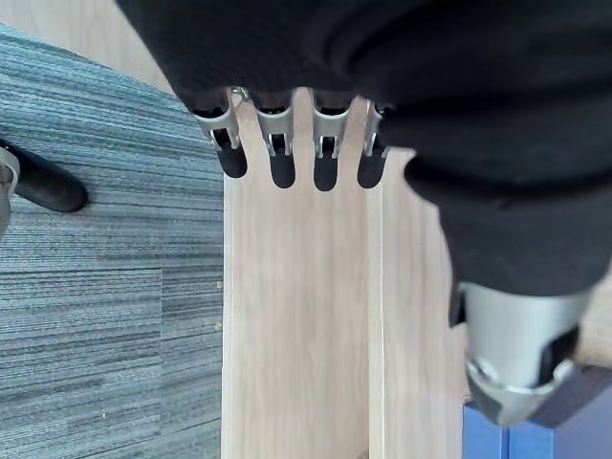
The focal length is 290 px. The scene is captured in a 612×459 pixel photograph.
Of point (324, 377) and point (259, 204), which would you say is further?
point (324, 377)

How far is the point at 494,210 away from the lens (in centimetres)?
4.4

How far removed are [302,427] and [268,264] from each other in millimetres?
362

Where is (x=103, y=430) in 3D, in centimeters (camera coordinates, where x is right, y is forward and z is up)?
(-36.5, 49.7, -33.7)

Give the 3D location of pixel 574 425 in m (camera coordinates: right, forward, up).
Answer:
(0.247, 0.267, -0.178)

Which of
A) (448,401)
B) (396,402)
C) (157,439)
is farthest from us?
(157,439)

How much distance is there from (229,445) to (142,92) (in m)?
0.695

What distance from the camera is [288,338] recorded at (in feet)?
1.977

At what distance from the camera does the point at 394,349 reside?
24.4 centimetres

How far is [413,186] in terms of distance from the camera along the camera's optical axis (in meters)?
0.058

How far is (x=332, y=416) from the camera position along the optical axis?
65.4 cm

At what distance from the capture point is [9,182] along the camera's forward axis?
0.401 m

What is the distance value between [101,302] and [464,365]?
0.563 meters

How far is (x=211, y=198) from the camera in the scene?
1.956 feet

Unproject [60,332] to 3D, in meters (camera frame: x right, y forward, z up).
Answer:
(-0.415, 0.471, -0.156)

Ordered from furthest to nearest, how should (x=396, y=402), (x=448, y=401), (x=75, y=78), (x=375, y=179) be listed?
1. (x=75, y=78)
2. (x=448, y=401)
3. (x=396, y=402)
4. (x=375, y=179)

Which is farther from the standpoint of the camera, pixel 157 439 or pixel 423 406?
pixel 157 439

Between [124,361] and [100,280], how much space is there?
0.500ft

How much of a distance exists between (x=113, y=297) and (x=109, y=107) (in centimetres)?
33.7

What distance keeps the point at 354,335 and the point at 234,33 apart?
697 mm

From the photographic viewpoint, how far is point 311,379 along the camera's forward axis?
0.628 metres

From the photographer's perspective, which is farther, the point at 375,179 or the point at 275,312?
the point at 275,312

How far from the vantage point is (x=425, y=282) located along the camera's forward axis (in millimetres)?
260
